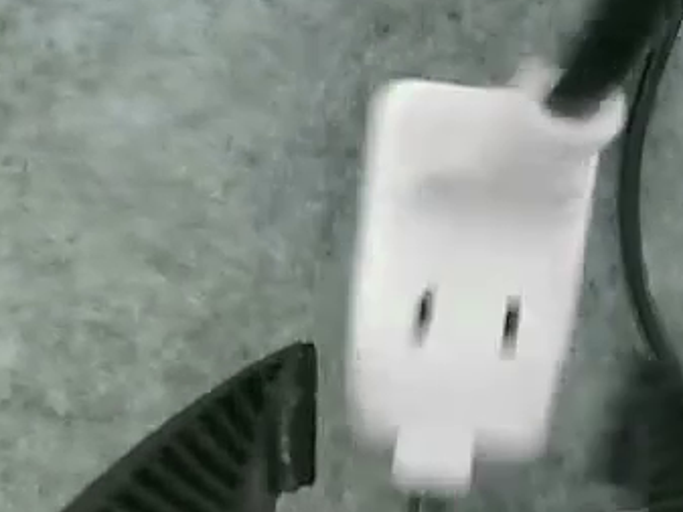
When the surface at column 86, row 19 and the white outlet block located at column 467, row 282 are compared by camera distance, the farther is the surface at column 86, row 19.
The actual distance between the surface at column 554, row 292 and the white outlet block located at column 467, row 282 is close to 1.2cm.
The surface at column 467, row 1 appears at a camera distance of 17.0cm.
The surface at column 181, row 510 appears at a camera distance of 9.7cm.
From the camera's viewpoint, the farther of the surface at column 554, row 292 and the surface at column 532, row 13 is the surface at column 532, row 13.
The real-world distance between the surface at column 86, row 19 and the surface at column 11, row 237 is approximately 4.2cm.
